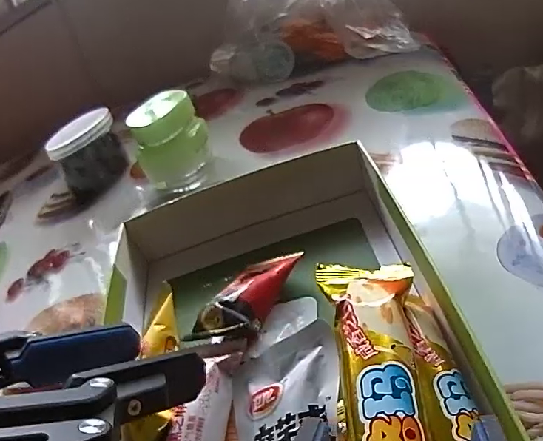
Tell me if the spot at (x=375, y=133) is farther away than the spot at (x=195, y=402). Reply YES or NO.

YES

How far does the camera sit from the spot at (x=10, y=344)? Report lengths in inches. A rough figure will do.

6

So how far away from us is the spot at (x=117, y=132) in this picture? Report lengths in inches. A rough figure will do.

21

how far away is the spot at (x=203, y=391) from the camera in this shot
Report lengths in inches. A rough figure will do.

6

